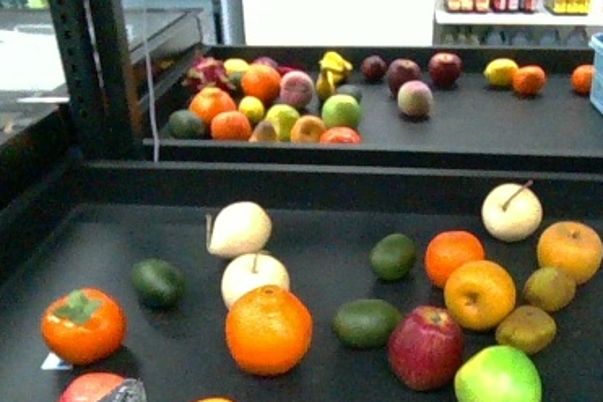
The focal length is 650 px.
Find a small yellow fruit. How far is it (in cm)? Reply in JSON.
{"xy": [501, 70], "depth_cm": 173.9}
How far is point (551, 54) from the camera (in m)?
1.845
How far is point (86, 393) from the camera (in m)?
0.601
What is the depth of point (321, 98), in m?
1.604
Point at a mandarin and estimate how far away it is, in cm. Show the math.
Position in the image: (452, 257)
Edges: (426, 271), (475, 236)
Apparent span = √((475 - 426)² + (271 - 236)²) = 60 px
True span ≈ 8.1 cm
Distance = focal length × true span / apparent span = 650 × 8.1 / 60 = 87.8 cm
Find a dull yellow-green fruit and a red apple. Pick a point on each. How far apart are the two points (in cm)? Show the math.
Dull yellow-green fruit: pixel (527, 329), depth ≈ 74.2 cm
Red apple: pixel (426, 349), depth ≈ 67.5 cm
Offset in the image plane ≈ 12.4 cm
Depth offset = 74.2 - 67.5 = 6.7 cm
Distance = √(offset in the image plane² + depth offset²) = √(12.4² + 6.7²) = 14.1 cm
